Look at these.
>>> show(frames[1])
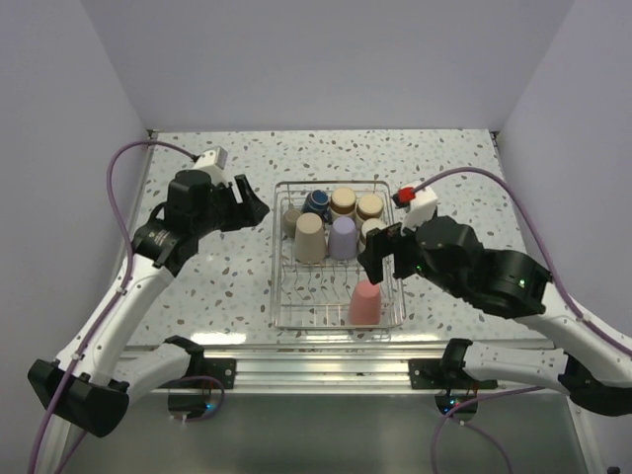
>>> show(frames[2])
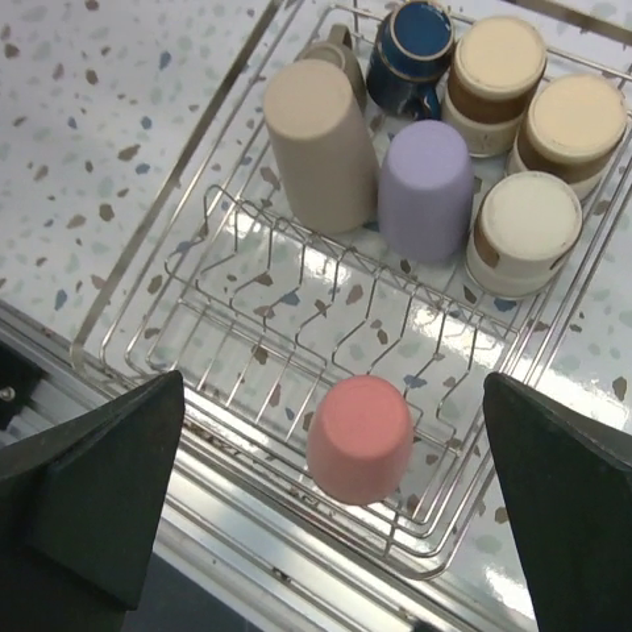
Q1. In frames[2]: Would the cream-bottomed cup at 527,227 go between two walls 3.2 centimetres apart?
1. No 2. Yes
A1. 1. No

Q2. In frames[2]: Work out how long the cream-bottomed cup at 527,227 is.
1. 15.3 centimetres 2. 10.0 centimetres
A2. 2. 10.0 centimetres

